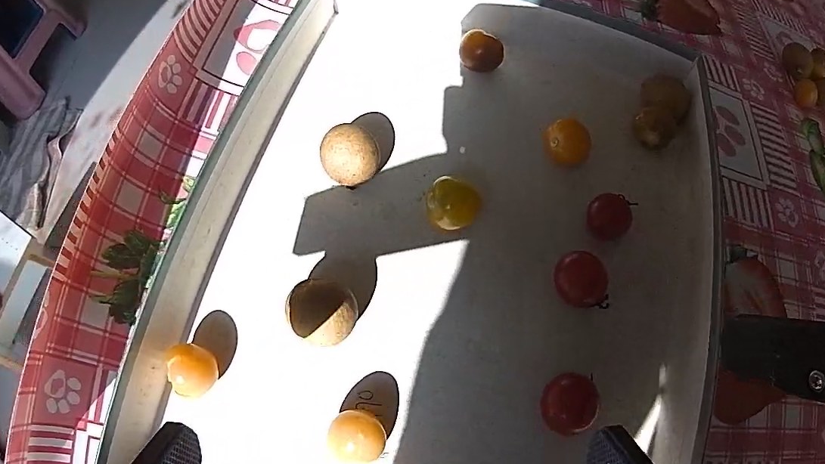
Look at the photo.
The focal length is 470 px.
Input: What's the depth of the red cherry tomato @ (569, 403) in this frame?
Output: 6.0 inches
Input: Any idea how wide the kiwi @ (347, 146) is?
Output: 1.0 inches
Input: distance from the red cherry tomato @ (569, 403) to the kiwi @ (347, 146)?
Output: 5.1 inches
